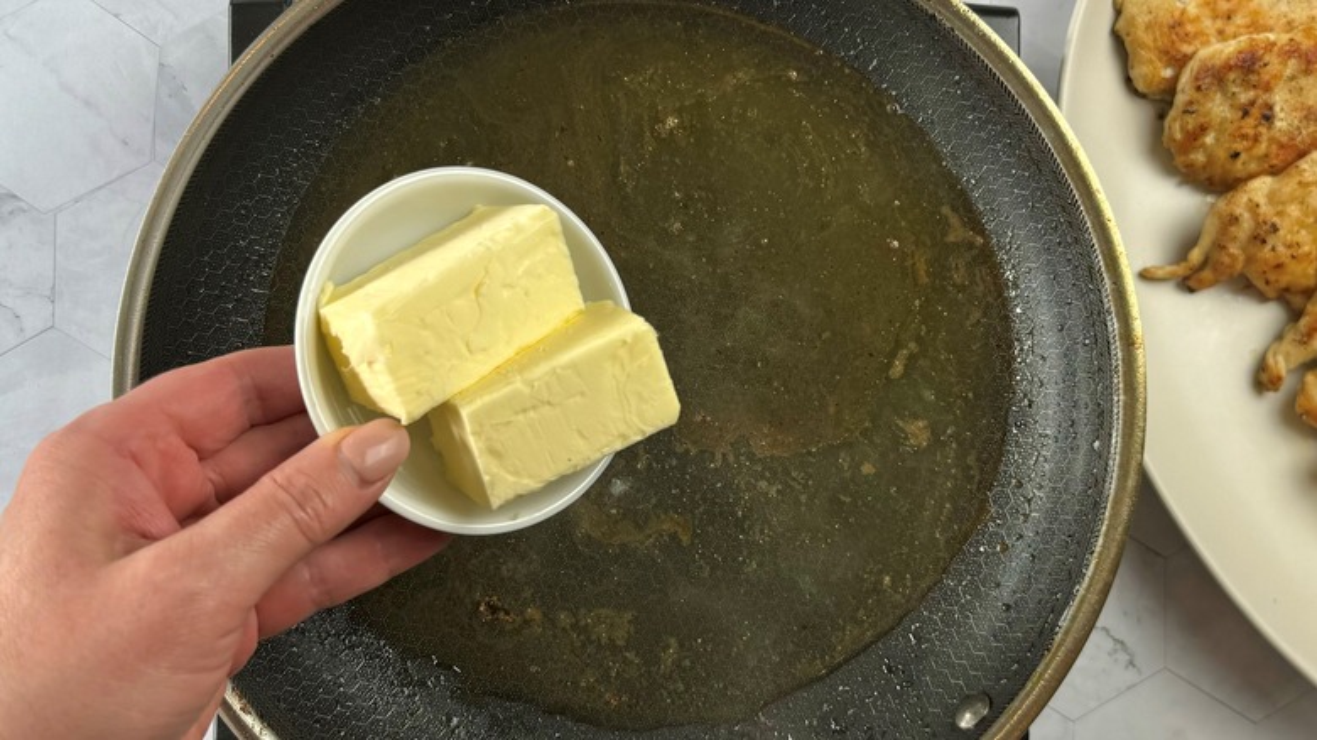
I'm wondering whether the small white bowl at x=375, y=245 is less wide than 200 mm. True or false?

True.

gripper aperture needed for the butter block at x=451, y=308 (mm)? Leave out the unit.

33

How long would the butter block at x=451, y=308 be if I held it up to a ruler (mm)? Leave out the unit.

60

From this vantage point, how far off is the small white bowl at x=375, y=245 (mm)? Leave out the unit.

317

